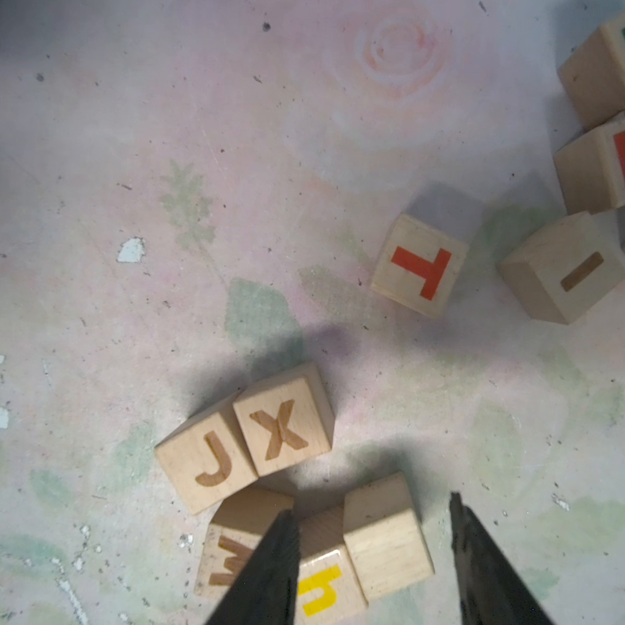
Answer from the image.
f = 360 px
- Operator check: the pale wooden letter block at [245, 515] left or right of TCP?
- Left, I think.
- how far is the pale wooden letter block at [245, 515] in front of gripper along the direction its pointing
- About 3.7 cm.
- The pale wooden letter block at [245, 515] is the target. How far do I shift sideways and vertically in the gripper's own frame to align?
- Move the gripper 5.4 cm to the left and 5.0 cm down.
